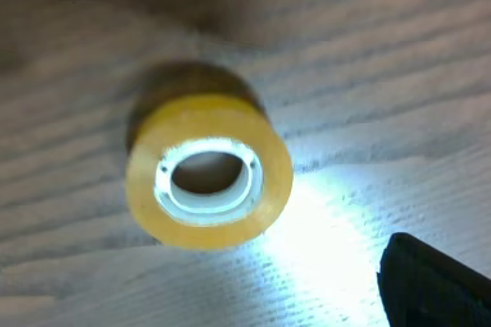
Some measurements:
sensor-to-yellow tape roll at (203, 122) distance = 5 in.
